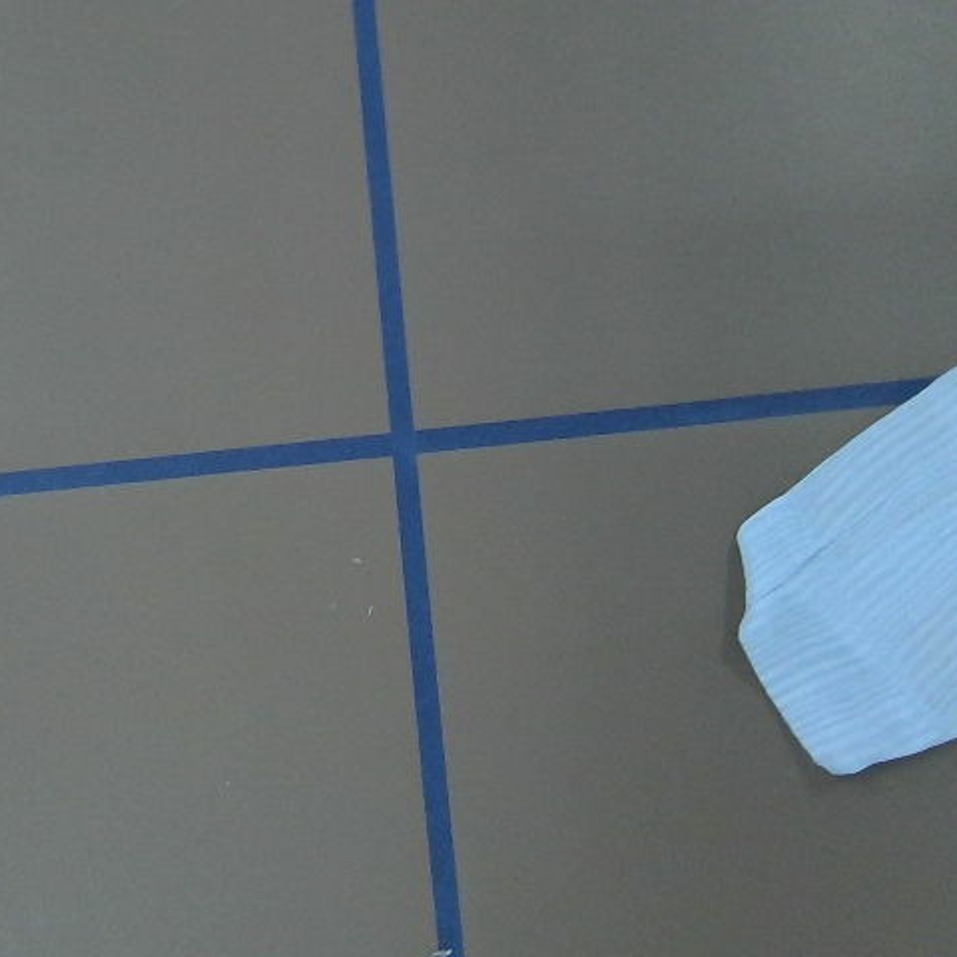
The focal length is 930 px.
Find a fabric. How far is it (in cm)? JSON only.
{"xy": [864, 559], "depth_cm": 36.9}
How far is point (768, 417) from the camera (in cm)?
38.0
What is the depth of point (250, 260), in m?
0.399
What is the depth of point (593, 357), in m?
0.387
